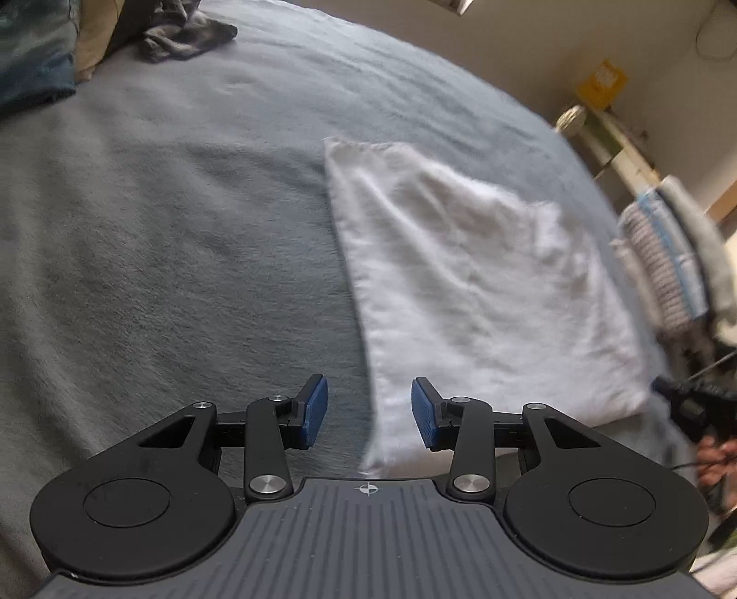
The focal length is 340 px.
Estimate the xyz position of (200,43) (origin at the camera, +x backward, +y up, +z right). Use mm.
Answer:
(-317, 344, -224)

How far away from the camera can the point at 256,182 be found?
23.8 centimetres

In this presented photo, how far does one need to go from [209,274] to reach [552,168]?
2.271 ft

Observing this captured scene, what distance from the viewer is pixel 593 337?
0.333 metres

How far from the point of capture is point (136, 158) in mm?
198

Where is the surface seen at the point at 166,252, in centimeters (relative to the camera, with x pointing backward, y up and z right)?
(-17.9, 3.1, -12.2)

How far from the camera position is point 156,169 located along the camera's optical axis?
202 millimetres

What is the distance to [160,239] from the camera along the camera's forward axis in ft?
0.595

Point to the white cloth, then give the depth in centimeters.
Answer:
(479, 286), 27.0 centimeters

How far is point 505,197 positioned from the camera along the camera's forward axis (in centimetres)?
35.4

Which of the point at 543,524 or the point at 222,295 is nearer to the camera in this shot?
the point at 543,524

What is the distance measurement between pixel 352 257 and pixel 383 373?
3.26 inches

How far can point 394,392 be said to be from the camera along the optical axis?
18.3 centimetres

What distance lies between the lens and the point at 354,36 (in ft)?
1.834

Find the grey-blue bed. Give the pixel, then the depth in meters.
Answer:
(175,240), 0.186 meters

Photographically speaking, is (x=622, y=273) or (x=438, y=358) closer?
(x=438, y=358)

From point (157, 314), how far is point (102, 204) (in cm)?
9.5

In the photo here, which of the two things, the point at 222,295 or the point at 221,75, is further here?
the point at 221,75

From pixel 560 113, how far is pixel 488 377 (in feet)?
5.944
